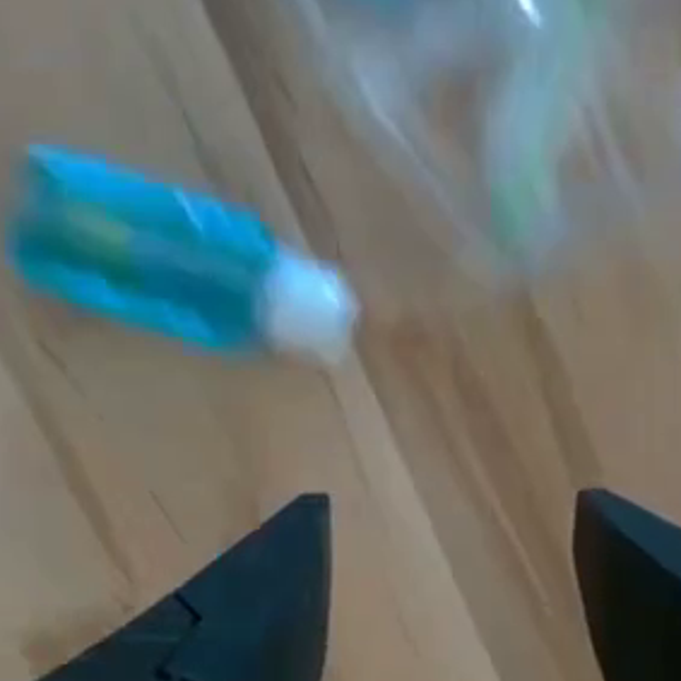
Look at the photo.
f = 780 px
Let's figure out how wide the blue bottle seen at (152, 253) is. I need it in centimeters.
approx. 3.7 centimeters

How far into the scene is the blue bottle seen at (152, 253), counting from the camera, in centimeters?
approx. 19.8 centimeters

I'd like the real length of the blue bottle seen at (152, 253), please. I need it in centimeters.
approx. 9.2 centimeters

